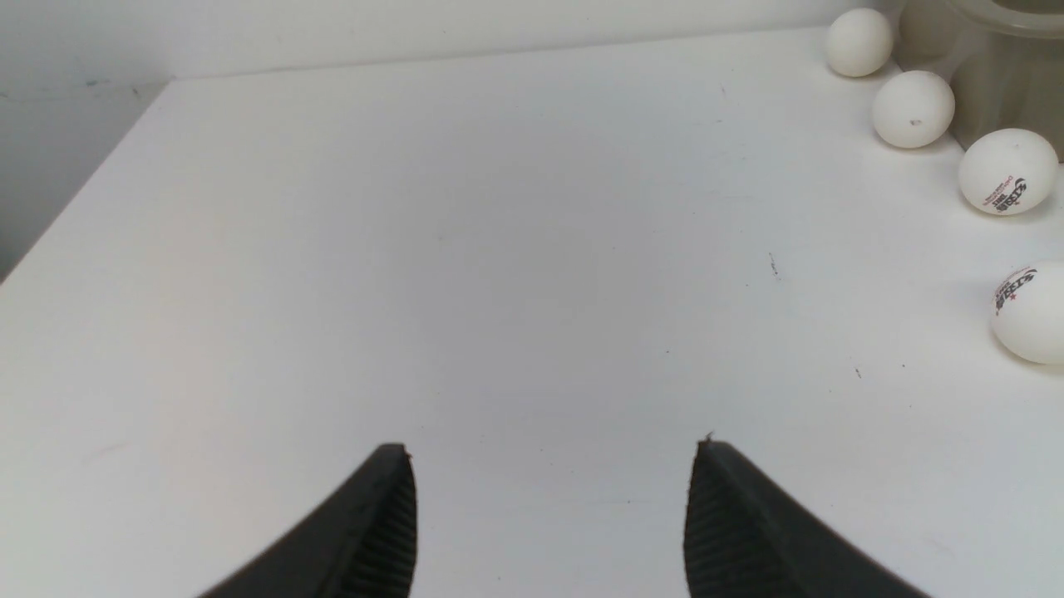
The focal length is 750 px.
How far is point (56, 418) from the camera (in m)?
0.331
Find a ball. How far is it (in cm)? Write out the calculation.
Position in the image: (1007, 172)
Opposite edges: (1008, 129), (1008, 215)
Size in the image = 215 - 129 = 86 px
True size ≈ 4.0 cm
Distance = focal length × true size / size in the image = 750 × 4.0 / 86 = 34.9 cm
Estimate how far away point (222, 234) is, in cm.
42.5
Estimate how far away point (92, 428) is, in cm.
32.5
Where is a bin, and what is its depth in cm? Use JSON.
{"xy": [997, 75], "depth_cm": 35.1}
